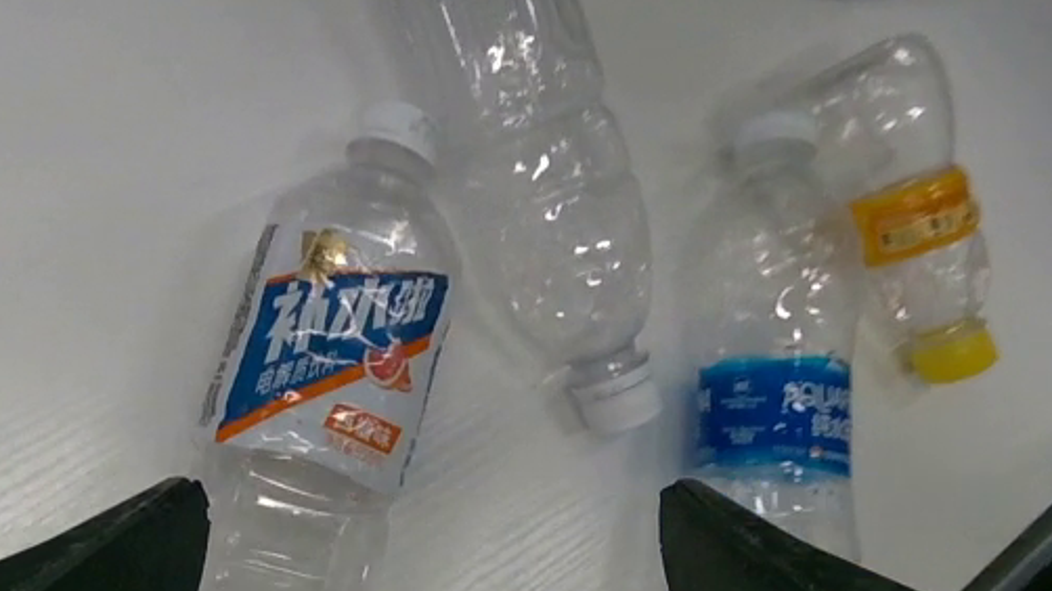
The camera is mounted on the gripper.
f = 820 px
Which is nearer in depth, the blue-and-orange label located at (321, 445) or the yellow cap located at (952, 353)? Answer: the blue-and-orange label
how wide would u say the yellow cap located at (952, 353) is Answer: 22 mm
the depth at the worktop located at (1, 141)? Answer: 276 mm
What's the camera's distance to the blue-banded bottle located at (774, 392)? Answer: 295 mm
